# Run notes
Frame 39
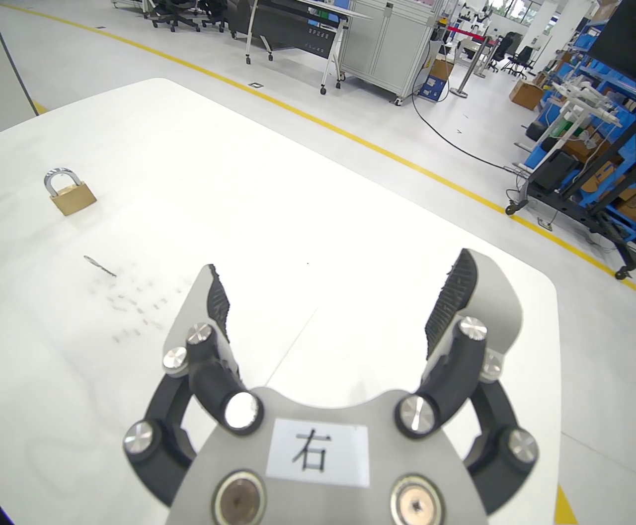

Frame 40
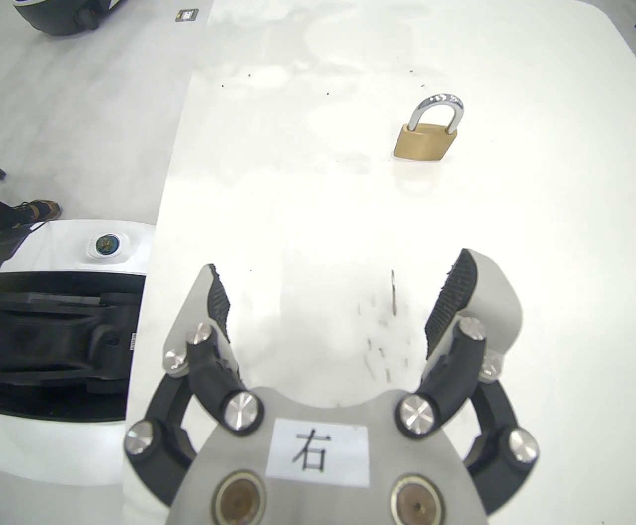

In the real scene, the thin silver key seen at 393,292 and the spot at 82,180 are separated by 1.5 metres, point to point.
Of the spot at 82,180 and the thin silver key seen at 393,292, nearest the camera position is the thin silver key seen at 393,292.
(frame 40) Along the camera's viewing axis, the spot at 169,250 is 0.2 metres out.
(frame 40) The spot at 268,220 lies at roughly 0.2 metres from the camera.
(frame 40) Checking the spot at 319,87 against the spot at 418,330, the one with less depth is the spot at 418,330.
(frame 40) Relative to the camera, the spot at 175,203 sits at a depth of 0.2 metres.
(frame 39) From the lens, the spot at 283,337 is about 0.3 metres away.
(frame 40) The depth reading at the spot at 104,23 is 1.4 metres.
